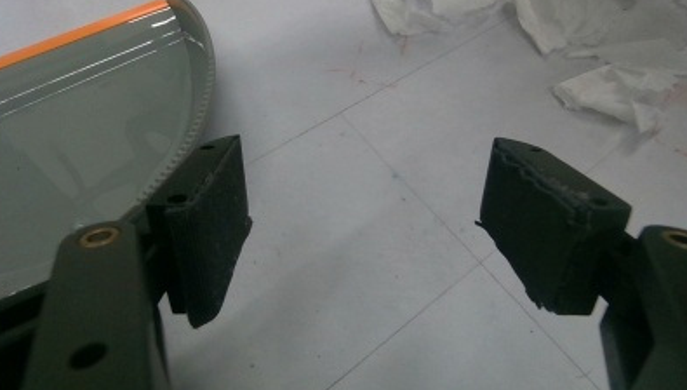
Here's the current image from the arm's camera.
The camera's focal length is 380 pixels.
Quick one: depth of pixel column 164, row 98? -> 18.3 centimetres
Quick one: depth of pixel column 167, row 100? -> 18.3 centimetres
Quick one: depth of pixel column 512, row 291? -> 14.5 centimetres
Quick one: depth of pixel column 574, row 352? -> 13.4 centimetres
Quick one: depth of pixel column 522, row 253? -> 9.4 centimetres
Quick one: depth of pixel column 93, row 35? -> 19.7 centimetres
